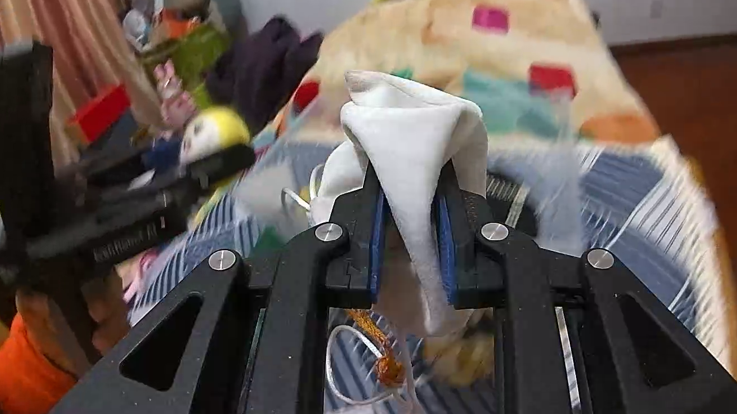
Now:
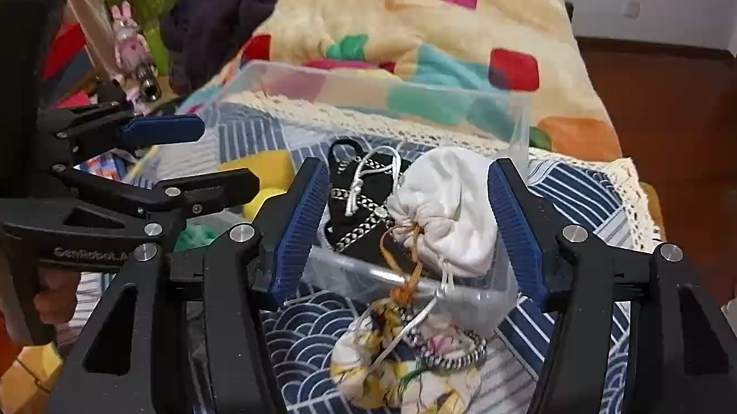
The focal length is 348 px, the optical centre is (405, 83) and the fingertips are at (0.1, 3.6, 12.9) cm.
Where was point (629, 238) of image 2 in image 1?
[670, 210]
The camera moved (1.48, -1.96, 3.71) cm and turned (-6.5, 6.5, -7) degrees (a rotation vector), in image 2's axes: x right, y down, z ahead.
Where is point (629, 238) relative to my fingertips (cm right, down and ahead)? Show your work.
Match in image 1: (670, 210)
Lens distortion: too large to triangulate
Depth ≈ 20.5 cm
Right of the camera ≈ 17.2 cm
Down from the camera ≈ 11.9 cm
From the fingertips = (right, down, depth) - fingertips = (17.2, 11.9, 20.5) - (0.1, 3.6, 12.9) = (17.1, 8.3, 7.6) cm
Would closing now pinch that exact spot? no
